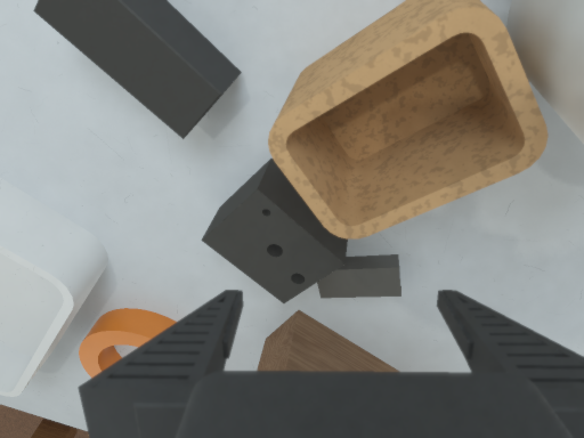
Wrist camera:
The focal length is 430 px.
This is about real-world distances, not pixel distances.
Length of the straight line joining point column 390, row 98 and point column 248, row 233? about 0.104 m
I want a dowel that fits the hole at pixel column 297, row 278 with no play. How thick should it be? about 0.009 m
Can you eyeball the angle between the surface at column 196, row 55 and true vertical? about 0°
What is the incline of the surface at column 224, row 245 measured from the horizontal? about 0°
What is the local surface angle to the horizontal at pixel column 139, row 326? about 90°
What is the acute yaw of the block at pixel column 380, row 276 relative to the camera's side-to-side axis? about 12°
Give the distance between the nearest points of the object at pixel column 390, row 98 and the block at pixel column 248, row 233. about 0.028 m
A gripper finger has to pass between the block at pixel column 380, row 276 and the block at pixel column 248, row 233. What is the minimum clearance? about 0.005 m
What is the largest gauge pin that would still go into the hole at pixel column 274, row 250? about 0.009 m
